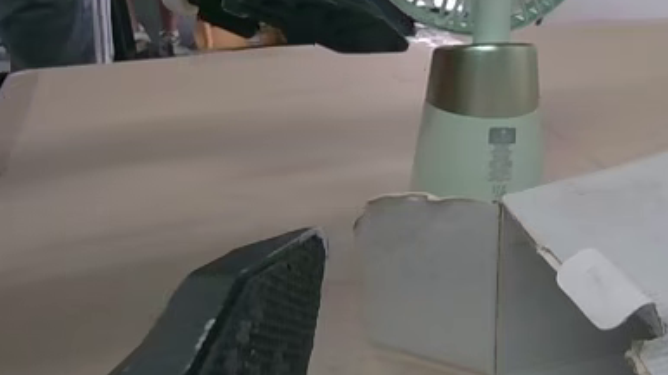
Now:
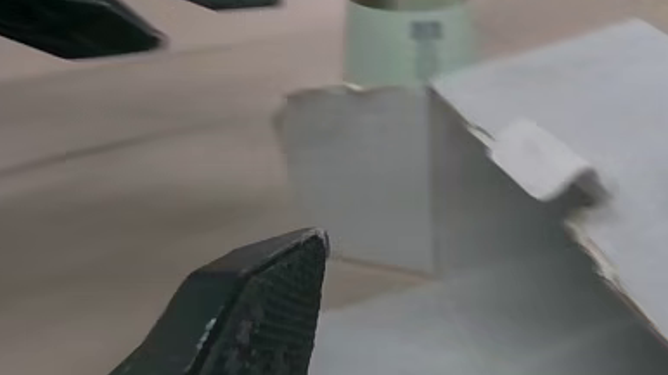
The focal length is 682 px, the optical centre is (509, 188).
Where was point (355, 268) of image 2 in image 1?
[415, 361]
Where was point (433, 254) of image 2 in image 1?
[493, 356]
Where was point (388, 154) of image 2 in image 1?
[458, 261]
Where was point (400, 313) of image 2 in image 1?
out of view
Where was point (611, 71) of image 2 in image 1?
out of view
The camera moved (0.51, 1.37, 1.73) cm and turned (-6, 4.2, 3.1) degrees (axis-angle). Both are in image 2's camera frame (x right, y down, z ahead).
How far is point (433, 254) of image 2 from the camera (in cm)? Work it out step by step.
Match in image 1: (493, 356)
Lens distortion: small
Corrected for the turn = (493, 356) rotated by (6, -4.2, -3.1) degrees = (451, 284)
Shift in y = 284 − 254 = 30 px
Pixels from centre = 284 − 188 = 96 px
Depth = (focal length × move down − pixels from centre × move ahead) ÷ shift = (682 × 1.37 − 96 × 1.73) ÷ 30 = (934.34 − 166.08) ÷ 30 = 768.26 ÷ 30 = 25.6 cm
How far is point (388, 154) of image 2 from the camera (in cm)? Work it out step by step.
Match in image 1: (458, 261)
Lens distortion: small
Corrected for the turn = (458, 261) rotated by (6, -4.2, -3.1) degrees = (410, 194)
Shift in y = 194 − 154 = 40 px
Pixels from centre = 194 − 188 = 6 px
Depth = (focal length × move down − pixels from centre × move ahead) ÷ shift = (682 × 1.37 − 6 × 1.73) ÷ 40 = (934.34 − 10.38) ÷ 40 = 923.96 ÷ 40 = 23.1 cm
